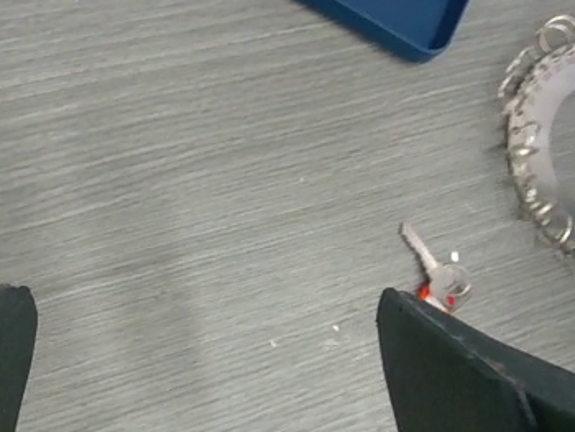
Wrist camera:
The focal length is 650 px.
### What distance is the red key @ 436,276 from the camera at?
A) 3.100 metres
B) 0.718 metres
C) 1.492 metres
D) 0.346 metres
D

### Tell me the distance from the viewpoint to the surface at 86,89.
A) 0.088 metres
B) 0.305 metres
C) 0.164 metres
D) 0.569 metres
B

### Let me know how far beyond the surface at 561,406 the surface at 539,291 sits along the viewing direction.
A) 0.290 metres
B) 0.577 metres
A

